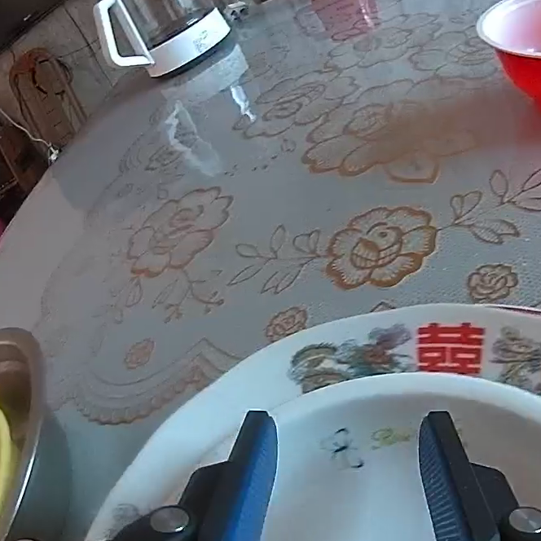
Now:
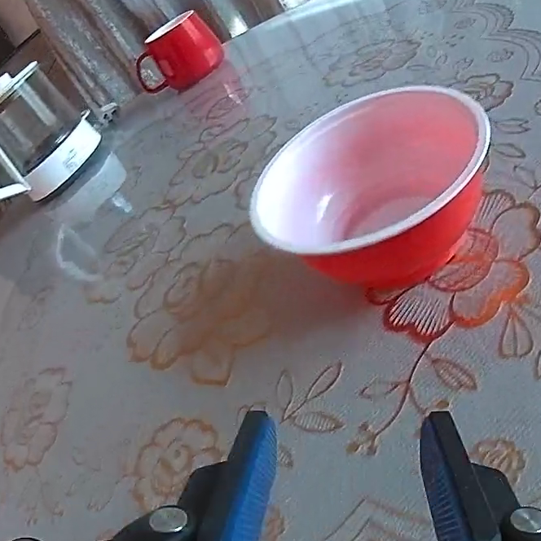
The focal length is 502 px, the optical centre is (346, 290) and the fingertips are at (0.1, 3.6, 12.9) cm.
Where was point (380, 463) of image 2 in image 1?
out of view
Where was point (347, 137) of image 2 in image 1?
out of view
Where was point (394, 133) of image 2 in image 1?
out of view
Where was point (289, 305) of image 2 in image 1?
[491, 130]
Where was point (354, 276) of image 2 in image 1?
out of view
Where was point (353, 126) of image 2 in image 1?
out of view
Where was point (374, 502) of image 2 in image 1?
out of view
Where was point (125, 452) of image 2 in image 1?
[312, 240]
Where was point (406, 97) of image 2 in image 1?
out of view
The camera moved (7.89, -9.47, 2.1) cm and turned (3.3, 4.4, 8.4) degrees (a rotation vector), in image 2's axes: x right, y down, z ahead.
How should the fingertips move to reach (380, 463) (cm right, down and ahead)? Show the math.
Same point in image 1: out of view, so can't triangulate
Depth by eye ≈ 18.3 cm
Right of the camera ≈ 1.3 cm
Down from the camera ≈ 6.6 cm
Offset = (right, down, depth) - fingertips = (1.3, 6.6, 18.3) - (0.1, 3.6, 12.9) = (1.2, 3.0, 5.4) cm
Is that point where the fingertips would close? no
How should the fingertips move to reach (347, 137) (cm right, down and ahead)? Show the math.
Same point in image 1: out of view, so can't triangulate
Depth by eye ≈ 25.7 cm
Right of the camera ≈ 0.0 cm
Down from the camera ≈ -8.1 cm
Offset = (right, down, depth) - fingertips = (0.0, -8.1, 25.7) - (0.1, 3.6, 12.9) = (-0.1, -11.7, 12.8) cm
Is that point where the fingertips would close? no
